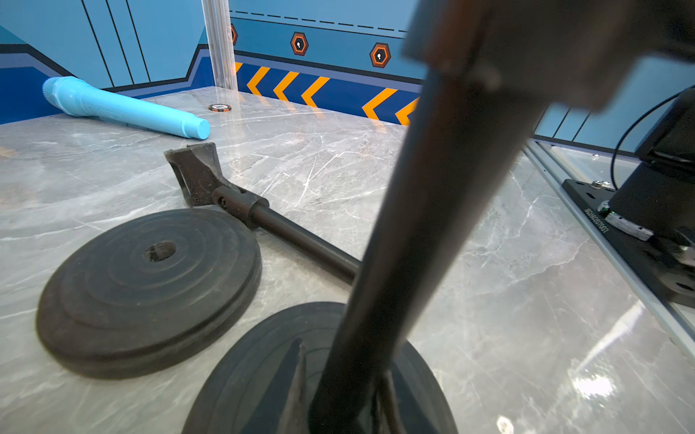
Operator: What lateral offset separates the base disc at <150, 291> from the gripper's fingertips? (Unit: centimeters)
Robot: For the fingers to line up with the base disc at <150, 291>, the hand should shift 9.9 centimeters to the left.
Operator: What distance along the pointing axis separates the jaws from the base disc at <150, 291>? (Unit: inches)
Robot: Measured along the approach axis, the fingertips are short of the base disc at <150, 291> by 1.3 inches.
